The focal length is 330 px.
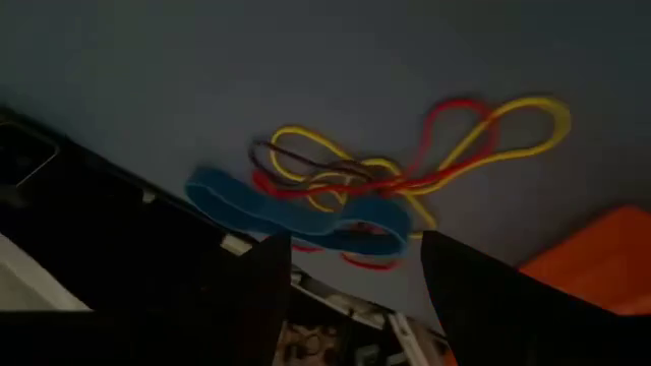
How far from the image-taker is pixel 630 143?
4.97 inches

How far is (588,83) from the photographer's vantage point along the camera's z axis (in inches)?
4.58

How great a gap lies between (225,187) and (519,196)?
0.17 meters

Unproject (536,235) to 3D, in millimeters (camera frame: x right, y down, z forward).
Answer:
(111, 27, 175)

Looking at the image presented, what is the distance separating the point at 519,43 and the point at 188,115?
166mm

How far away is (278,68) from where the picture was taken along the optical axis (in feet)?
0.49

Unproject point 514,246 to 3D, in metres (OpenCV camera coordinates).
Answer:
(0.105, 0.035, 0.185)

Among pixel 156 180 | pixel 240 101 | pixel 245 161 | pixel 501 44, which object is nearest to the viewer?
pixel 501 44

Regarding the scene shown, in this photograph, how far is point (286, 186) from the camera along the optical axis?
20.7 centimetres

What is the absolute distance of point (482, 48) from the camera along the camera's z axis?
0.12 m

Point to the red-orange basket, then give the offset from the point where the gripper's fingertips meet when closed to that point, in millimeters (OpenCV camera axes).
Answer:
(600,265), offset (105, 16, 29)

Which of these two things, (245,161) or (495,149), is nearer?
(495,149)

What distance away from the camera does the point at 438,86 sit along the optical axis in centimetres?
13.4

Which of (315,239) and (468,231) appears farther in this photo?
(315,239)

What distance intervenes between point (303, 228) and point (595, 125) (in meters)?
0.15

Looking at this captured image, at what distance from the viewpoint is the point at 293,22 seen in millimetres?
133

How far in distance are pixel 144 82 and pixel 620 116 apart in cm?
22.1

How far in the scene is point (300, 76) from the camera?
150mm
